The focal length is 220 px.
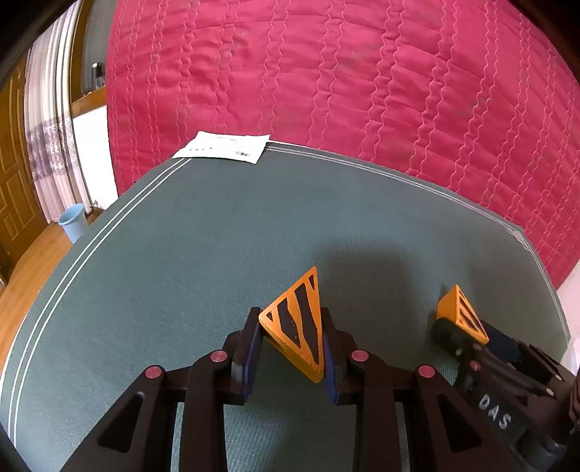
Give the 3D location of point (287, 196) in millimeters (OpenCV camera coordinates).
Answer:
(-4, -66, 247)

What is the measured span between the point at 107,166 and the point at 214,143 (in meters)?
0.535

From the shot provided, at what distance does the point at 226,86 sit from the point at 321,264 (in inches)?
15.73

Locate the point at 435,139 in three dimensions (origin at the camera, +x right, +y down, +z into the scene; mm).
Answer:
(270, -215, 315)

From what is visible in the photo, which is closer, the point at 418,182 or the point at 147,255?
the point at 147,255

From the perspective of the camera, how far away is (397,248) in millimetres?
208

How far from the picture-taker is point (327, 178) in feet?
0.957

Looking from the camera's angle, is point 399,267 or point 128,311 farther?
point 399,267

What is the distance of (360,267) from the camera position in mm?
184

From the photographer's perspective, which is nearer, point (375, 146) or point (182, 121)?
point (375, 146)

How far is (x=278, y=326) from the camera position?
9.6 centimetres

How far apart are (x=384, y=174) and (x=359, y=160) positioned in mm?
53

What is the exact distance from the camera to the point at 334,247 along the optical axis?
0.649 feet

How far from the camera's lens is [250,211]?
22.0 cm

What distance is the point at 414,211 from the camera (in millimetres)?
265

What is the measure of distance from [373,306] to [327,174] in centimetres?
21.0

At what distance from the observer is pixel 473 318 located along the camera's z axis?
0.404 feet

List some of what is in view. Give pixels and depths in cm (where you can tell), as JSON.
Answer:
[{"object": "quilted pink bedspread", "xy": [326, 73], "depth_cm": 29.1}, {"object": "white paper sheet", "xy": [225, 147], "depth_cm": 32.2}, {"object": "blue bin", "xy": [74, 222]}, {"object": "green mat", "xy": [181, 254], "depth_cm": 17.1}]
